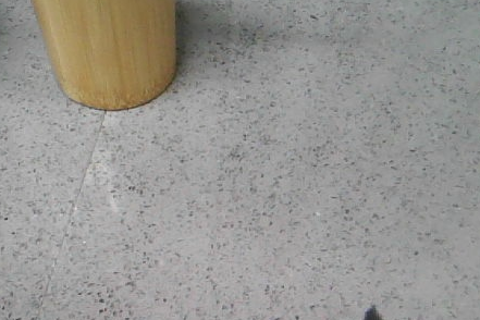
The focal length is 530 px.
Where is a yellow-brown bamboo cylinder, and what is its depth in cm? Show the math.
Location: (108, 26)
Opposite edges: (46, 43), (174, 43)
Size in the image = 174 - 46 = 128 px
Physical size ~ 7.4 cm
Depth = focal length * physical size / size in the image = 530 * 7.4 / 128 = 30.6 cm
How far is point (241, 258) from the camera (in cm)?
28.3
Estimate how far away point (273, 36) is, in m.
0.369
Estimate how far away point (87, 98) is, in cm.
32.9
